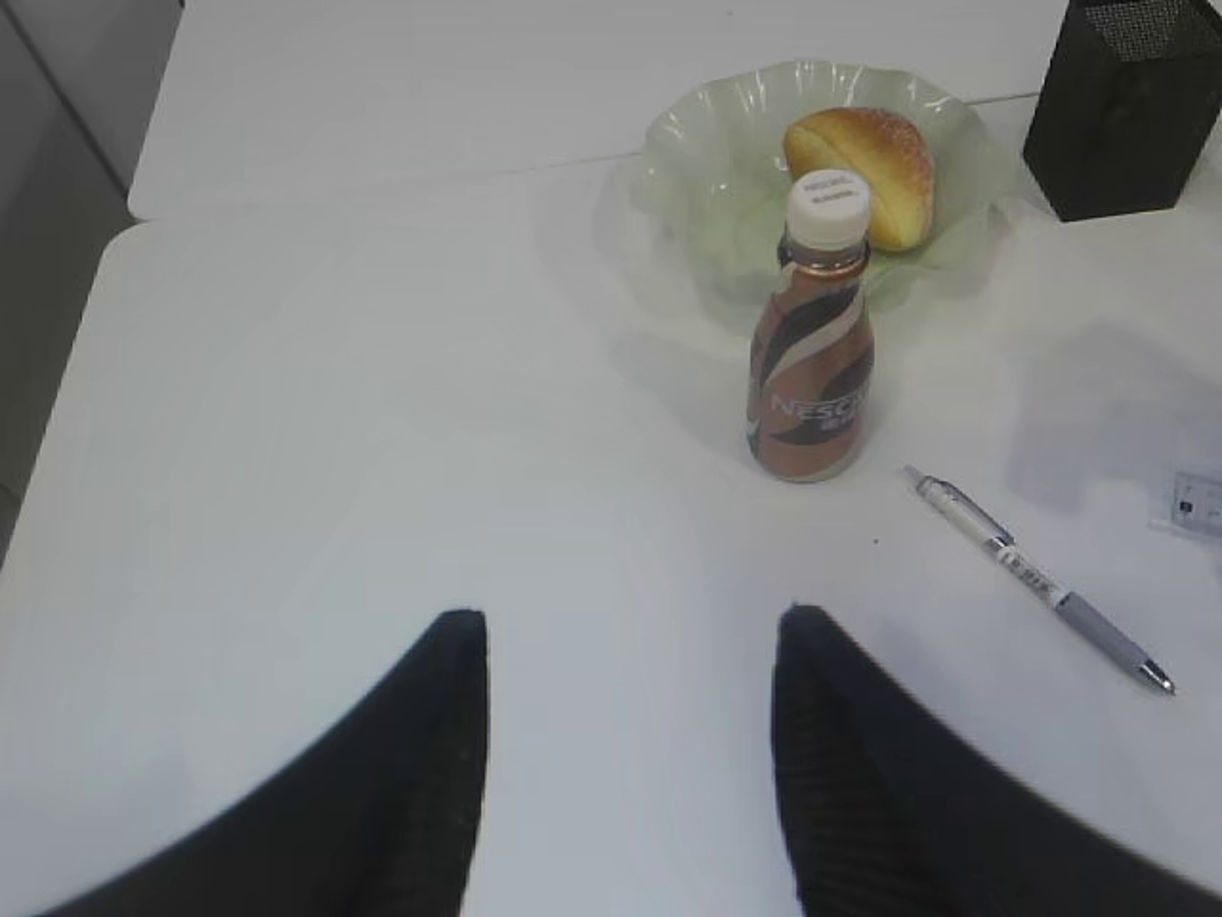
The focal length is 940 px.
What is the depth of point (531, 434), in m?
0.511
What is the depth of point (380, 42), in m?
0.780
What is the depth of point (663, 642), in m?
0.430
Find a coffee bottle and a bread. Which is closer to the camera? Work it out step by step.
Coffee bottle: at (812, 344), depth ≈ 40.3 cm
Bread: at (875, 144), depth ≈ 54.4 cm
Comparison: 40.3 < 54.4
Closer to the camera: coffee bottle
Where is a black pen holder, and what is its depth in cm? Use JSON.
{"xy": [1131, 96], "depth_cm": 50.8}
